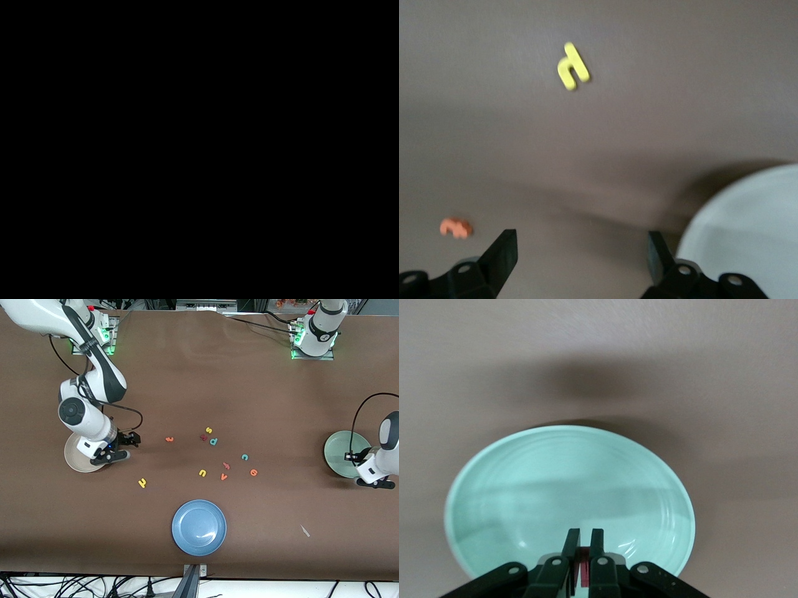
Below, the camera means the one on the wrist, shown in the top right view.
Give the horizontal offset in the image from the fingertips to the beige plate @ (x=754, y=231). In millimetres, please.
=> Roughly 147 mm to the right for the beige plate @ (x=754, y=231).
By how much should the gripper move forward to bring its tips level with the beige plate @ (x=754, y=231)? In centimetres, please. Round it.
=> Still 4 cm.
